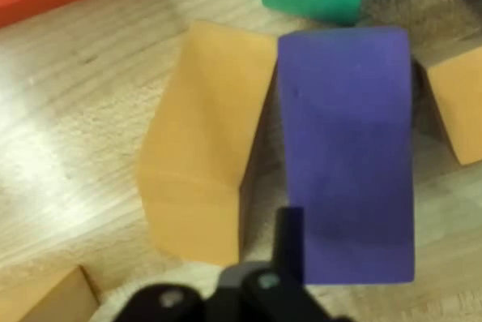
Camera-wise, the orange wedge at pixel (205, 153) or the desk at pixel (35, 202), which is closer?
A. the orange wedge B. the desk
A.
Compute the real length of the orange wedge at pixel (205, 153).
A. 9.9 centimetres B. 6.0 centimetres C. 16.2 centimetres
A.
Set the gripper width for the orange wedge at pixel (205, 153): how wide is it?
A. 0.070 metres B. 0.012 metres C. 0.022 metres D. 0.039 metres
D.
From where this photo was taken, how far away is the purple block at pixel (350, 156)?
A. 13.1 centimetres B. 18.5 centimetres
B.
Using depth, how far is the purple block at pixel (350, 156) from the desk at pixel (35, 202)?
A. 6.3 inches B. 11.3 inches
A.
